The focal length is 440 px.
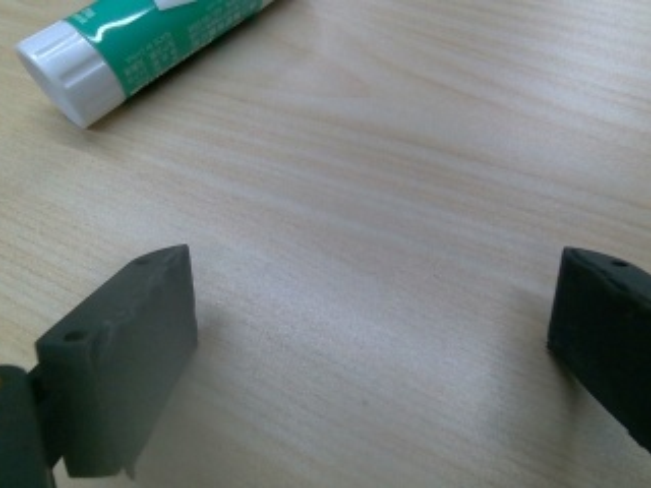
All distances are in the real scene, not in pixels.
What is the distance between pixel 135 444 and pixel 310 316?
48 mm

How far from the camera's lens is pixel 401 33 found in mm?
157

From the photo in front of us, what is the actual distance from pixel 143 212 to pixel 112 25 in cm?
5.4

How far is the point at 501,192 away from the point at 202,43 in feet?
0.35

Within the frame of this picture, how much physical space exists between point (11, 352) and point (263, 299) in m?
0.06

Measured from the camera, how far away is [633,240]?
0.382 feet

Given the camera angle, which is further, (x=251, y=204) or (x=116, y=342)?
(x=251, y=204)

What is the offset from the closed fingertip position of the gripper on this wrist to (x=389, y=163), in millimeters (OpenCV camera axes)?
(8, -30, 17)

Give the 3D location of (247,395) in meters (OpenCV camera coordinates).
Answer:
(-0.017, 0.034, 0.099)

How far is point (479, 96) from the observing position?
142mm

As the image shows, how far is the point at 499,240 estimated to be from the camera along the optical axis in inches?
4.60

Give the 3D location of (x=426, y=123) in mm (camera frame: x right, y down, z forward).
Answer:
(31, -38, 137)

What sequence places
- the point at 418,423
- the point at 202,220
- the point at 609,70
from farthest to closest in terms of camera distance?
the point at 609,70 → the point at 202,220 → the point at 418,423

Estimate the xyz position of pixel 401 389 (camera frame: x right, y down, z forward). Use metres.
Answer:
(0.017, 0.033, 0.099)

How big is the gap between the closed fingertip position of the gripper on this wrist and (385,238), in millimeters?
10

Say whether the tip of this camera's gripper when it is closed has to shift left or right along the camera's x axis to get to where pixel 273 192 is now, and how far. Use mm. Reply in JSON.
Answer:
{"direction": "left", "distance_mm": 26}

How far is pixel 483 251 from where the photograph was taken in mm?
116

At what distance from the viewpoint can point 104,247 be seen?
117 mm

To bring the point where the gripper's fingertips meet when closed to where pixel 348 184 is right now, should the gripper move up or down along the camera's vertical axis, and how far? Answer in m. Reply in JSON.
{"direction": "up", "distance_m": 0.024}

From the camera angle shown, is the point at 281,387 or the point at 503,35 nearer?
the point at 281,387

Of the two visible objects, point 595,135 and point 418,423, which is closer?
point 418,423

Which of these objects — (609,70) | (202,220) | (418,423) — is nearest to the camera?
(418,423)

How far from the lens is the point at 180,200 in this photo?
0.12 metres

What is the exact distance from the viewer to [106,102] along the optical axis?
129 millimetres

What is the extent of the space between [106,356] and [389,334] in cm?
6.4

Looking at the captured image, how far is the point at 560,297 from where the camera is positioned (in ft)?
0.28
